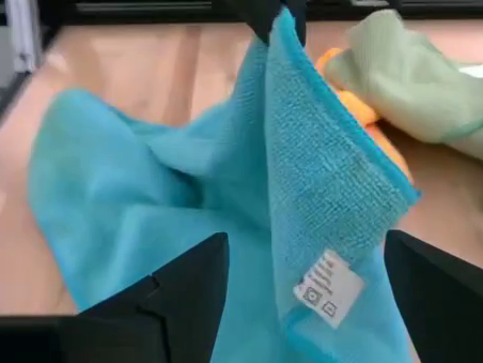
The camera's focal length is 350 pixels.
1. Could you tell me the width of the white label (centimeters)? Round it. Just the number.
2
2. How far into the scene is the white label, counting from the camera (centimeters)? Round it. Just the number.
14
